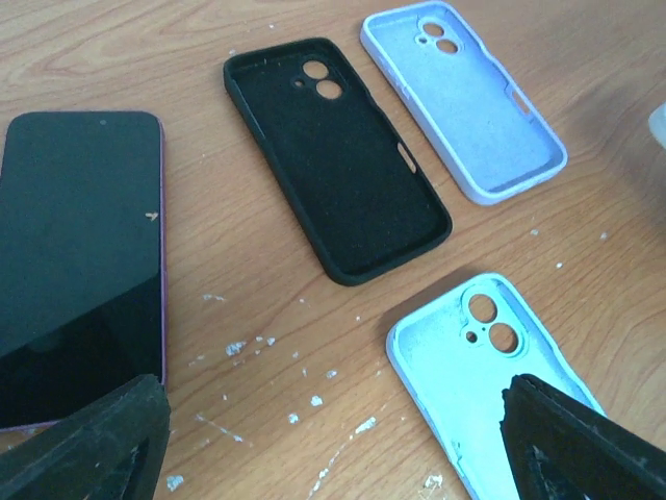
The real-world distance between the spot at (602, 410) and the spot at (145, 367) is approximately 20.5 cm.
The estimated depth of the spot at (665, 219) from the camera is 26.3 cm.
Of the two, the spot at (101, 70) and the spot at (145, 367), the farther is the spot at (101, 70).
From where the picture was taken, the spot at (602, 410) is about 18.6 cm away.
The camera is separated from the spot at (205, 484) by 16.1 cm.
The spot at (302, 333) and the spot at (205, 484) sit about 7.2 cm from each other.
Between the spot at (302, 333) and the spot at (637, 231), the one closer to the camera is the spot at (302, 333).
